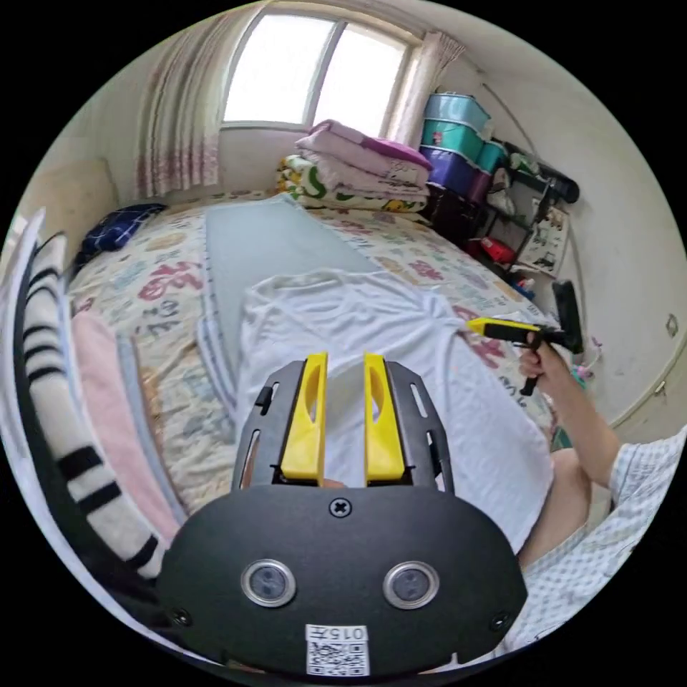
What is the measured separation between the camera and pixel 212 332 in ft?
1.310

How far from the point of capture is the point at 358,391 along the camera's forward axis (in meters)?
0.379

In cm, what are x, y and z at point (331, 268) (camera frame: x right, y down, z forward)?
(-4.3, -27.3, 63.8)

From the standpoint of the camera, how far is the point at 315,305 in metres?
0.497

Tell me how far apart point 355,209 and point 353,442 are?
5.009ft

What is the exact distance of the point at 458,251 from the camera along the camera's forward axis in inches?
50.88

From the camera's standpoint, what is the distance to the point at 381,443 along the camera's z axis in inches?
2.82

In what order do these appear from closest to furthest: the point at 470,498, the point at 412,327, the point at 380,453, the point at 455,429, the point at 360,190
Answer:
the point at 380,453 → the point at 470,498 → the point at 455,429 → the point at 412,327 → the point at 360,190

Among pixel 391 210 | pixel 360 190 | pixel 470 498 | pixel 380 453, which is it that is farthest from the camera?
pixel 391 210

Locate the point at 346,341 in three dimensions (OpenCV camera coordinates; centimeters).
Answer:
(0.3, -2.0, 44.4)

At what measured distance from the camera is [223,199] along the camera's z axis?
4.048 ft

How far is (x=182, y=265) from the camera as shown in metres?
0.536

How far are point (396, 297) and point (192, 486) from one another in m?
0.671

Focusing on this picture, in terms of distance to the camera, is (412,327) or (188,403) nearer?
(188,403)

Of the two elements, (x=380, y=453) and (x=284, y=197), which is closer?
(x=380, y=453)

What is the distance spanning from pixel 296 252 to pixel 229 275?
262 mm

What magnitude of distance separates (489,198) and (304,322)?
8.594 feet

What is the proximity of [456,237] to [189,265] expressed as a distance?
8.263 ft

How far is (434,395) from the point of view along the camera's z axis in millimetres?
406

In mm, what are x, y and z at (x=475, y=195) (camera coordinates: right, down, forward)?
(1475, -1754, 1562)

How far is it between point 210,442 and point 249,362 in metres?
0.167

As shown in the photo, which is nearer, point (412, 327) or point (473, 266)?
point (412, 327)

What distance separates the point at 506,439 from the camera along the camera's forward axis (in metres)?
0.365
